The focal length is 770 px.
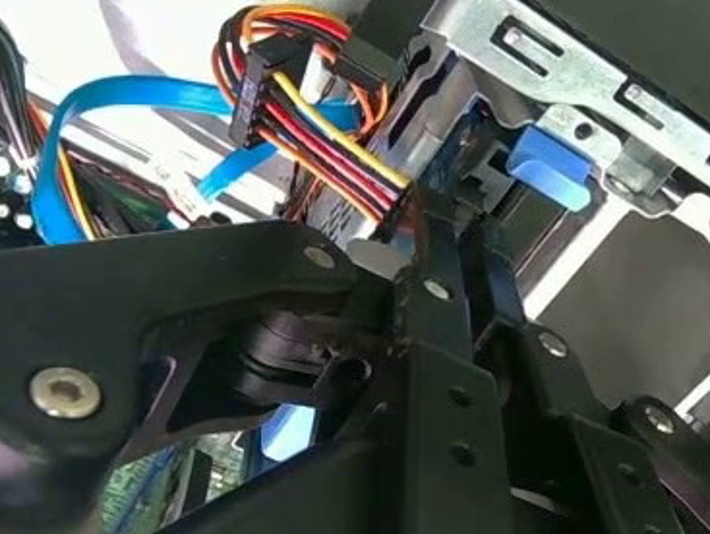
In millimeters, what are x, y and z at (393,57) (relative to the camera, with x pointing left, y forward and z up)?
(-6, 126, 34)

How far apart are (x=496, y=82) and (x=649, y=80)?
3.4cm

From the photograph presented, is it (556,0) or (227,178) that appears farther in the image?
(227,178)

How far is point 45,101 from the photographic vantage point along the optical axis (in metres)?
0.302

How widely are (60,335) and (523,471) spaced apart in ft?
0.203

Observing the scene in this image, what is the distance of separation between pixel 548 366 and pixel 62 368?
0.234ft

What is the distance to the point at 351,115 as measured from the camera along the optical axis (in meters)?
0.215

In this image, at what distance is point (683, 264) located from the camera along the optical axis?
0.690ft

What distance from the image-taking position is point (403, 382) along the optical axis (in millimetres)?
90

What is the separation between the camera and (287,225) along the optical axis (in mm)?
117

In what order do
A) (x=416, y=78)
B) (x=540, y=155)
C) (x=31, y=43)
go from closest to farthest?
(x=540, y=155) < (x=416, y=78) < (x=31, y=43)

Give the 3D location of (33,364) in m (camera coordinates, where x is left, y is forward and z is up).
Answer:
(0.030, 0.072, -0.009)

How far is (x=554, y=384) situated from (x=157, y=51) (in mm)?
234

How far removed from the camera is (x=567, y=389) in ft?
0.367

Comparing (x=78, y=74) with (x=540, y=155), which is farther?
(x=78, y=74)

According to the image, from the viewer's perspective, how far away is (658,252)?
0.743ft

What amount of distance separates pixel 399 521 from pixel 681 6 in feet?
0.304

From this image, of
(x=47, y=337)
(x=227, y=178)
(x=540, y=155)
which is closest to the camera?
(x=47, y=337)

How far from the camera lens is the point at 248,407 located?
0.110 m

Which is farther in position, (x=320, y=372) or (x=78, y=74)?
(x=78, y=74)

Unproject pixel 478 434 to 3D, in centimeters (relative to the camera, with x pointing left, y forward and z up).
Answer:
(-1.4, 8.4, -1.9)

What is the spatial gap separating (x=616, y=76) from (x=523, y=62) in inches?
0.63

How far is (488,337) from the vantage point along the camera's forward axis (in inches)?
5.03
